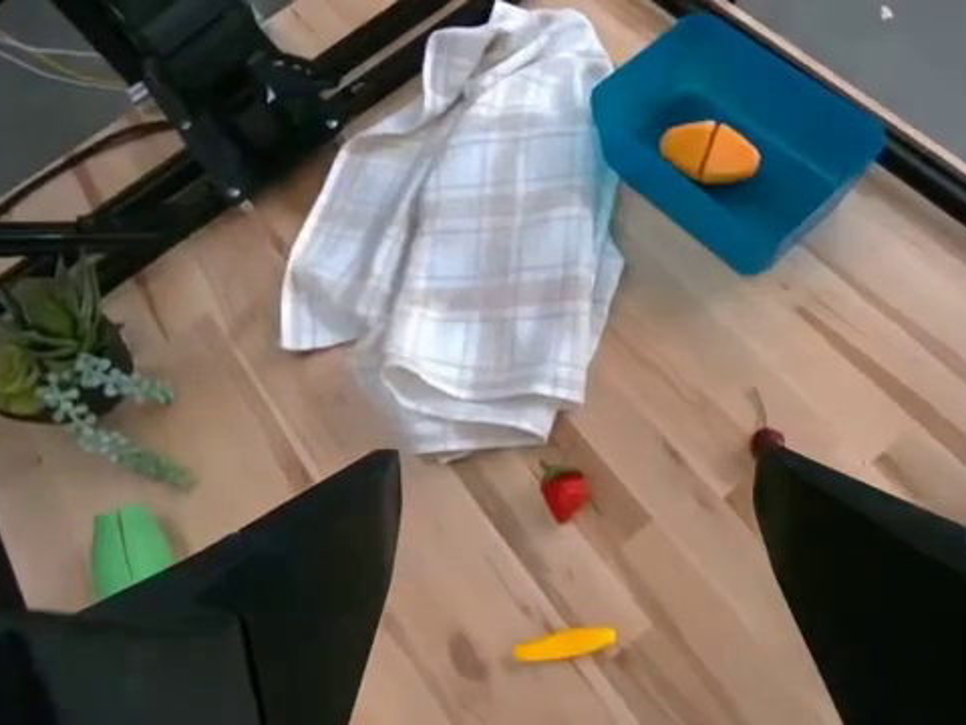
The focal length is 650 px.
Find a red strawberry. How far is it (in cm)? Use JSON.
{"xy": [566, 494], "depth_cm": 42.8}
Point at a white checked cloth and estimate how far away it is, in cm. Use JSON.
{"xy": [455, 264], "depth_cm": 51.5}
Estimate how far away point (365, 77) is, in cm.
60.9
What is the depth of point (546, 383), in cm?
44.8
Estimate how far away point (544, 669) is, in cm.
41.6
